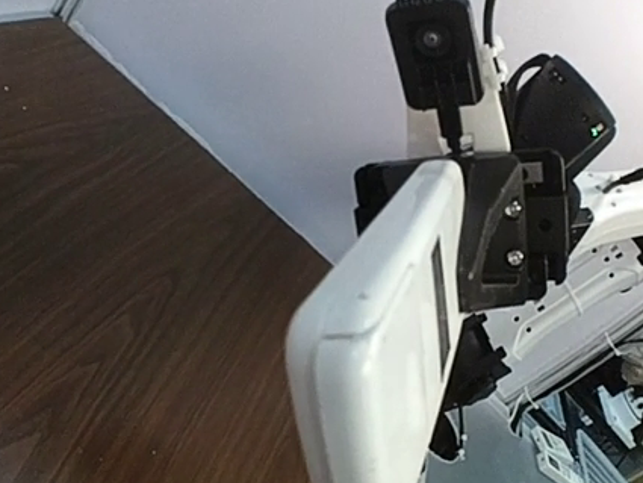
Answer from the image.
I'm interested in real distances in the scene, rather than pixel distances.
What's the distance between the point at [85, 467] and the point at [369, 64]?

About 593 millimeters.

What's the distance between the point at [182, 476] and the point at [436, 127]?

About 306 millimeters.

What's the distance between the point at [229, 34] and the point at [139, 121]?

About 194 millimeters.

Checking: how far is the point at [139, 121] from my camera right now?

That's 632 millimeters.

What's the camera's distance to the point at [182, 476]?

It's about 350 millimeters away.

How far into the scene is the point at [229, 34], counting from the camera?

703 millimeters from the camera.

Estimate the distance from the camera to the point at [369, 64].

Somewhere near 674 millimeters.

